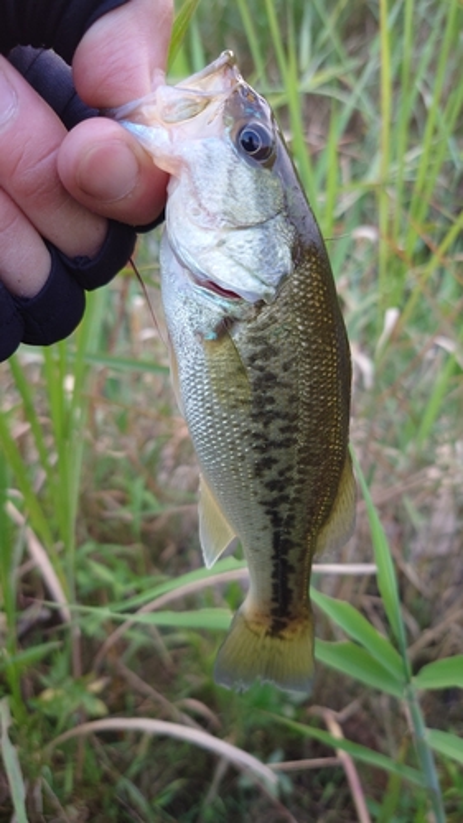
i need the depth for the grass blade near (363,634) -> 40.6 cm.
